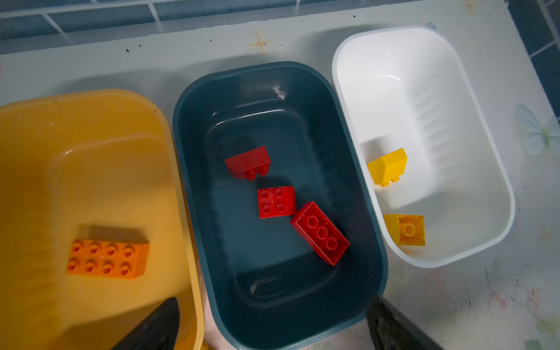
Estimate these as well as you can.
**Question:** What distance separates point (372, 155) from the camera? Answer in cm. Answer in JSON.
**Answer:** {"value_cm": 27}

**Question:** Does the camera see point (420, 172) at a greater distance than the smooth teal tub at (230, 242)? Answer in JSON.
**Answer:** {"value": true}

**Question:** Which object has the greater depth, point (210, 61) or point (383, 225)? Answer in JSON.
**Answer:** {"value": "point (210, 61)"}

